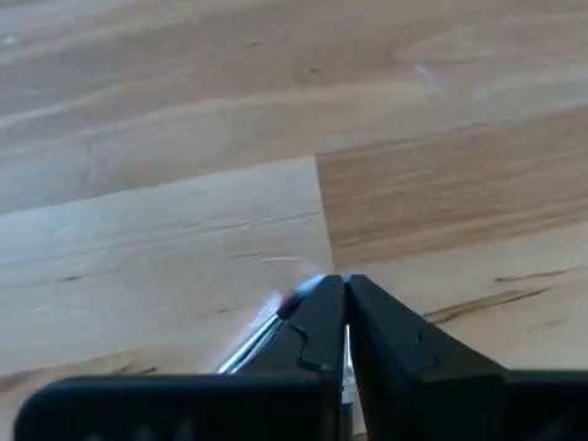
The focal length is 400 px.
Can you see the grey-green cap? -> no
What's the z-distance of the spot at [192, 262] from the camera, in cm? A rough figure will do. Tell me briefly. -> I'd say 10 centimetres.
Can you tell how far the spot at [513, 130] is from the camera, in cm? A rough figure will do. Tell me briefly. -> Roughly 10 centimetres.
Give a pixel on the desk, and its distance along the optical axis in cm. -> [158, 245], 10 centimetres
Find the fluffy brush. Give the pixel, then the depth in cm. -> I can't answer that: there isn't a fluffy brush in the photo.
